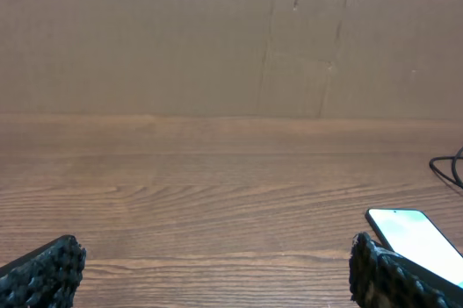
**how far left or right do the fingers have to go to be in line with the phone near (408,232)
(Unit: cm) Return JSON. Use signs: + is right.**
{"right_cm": 22.4}

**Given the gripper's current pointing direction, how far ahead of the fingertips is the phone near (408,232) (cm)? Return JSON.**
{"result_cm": 18.9}

